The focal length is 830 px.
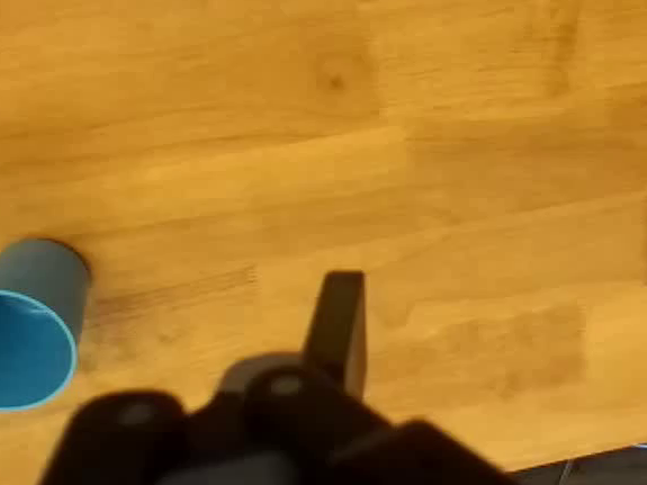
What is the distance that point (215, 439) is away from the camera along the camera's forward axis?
4.49 inches

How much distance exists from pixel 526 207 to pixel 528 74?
90mm

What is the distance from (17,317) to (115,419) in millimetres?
459

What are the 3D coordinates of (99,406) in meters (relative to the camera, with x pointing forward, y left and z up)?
(0.111, 0.028, -0.021)

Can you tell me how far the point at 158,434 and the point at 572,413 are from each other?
21.93 inches

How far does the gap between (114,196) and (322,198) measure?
0.12 m

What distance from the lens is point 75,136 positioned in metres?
0.51

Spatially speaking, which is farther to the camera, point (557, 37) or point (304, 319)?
point (304, 319)

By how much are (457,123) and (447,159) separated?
2.5cm

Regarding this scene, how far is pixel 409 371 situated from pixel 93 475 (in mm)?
504

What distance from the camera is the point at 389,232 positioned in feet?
1.77

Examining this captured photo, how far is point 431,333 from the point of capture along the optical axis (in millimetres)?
577

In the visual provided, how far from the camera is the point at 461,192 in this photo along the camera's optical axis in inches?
20.74

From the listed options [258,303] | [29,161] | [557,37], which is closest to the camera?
[557,37]

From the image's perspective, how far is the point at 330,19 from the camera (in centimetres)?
47.5

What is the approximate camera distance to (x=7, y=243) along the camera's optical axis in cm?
54.2

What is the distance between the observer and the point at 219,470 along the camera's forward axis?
0.11 m

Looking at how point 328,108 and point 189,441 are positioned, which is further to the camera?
point 328,108

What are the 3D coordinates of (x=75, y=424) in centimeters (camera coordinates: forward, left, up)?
(11.0, 3.0, -2.3)

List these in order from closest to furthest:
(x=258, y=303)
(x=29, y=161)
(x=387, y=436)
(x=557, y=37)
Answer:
(x=387, y=436) → (x=557, y=37) → (x=29, y=161) → (x=258, y=303)

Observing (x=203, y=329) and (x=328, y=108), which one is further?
(x=203, y=329)

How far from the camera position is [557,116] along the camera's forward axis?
50.2 cm

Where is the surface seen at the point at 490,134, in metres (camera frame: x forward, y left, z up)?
(0.508, -0.104, 0.068)
